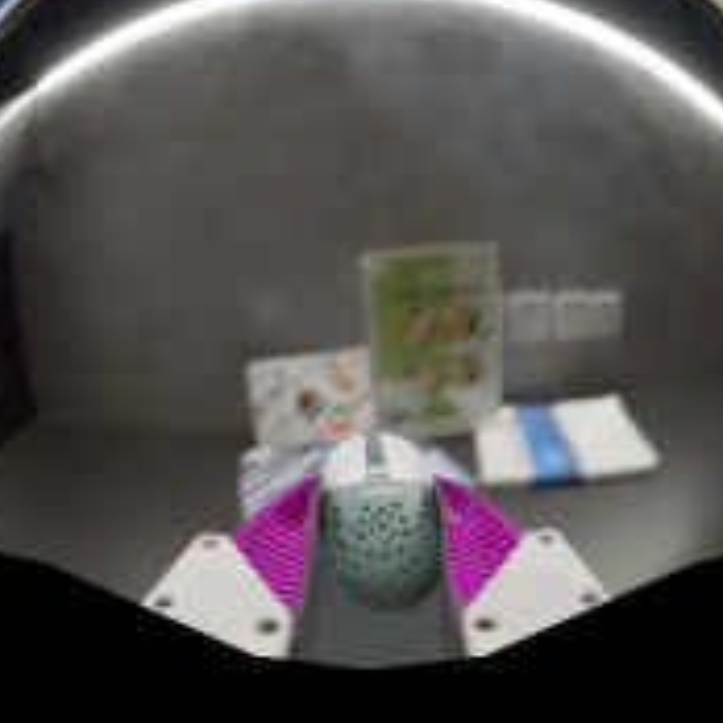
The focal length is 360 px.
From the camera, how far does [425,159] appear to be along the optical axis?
55.6 centimetres

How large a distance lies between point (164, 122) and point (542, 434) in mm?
900

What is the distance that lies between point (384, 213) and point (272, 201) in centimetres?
19.5

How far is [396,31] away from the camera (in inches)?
18.56

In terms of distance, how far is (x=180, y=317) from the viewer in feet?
2.03

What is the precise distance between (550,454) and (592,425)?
5.12 inches

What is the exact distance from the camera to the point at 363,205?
57.7cm

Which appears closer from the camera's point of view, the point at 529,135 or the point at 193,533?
the point at 193,533

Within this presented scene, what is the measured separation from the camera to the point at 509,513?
1.353 ft

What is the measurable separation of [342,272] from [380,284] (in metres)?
0.10

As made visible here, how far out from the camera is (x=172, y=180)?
545 mm

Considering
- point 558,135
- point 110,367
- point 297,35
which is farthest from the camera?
point 110,367

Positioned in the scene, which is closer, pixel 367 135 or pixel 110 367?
pixel 367 135

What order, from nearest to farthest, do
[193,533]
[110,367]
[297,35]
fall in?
[193,533] < [297,35] < [110,367]

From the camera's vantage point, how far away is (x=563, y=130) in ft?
1.75

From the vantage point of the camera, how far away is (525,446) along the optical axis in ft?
1.69

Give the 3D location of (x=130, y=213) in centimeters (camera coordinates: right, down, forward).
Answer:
(-45.2, -27.7, 55.6)

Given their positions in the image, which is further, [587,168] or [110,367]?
[110,367]

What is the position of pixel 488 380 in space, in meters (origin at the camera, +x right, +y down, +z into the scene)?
(0.214, 0.033, 0.590)

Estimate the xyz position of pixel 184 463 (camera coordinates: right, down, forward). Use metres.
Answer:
(-0.304, 0.179, 0.558)

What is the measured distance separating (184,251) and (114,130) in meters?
0.35

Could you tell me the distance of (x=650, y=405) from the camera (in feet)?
2.00

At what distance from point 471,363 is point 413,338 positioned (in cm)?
10.8
